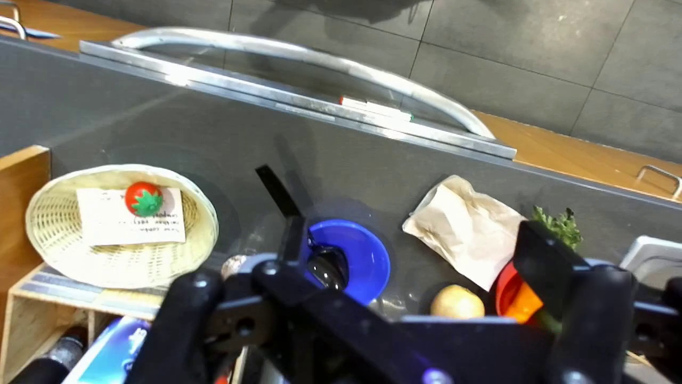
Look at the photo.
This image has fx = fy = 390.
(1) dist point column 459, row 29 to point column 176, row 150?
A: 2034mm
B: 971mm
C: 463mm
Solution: B: 971mm
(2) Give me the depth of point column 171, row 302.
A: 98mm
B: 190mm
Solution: A: 98mm
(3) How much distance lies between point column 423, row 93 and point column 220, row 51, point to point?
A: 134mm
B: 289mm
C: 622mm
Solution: B: 289mm
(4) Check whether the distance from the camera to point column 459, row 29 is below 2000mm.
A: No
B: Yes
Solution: B: Yes
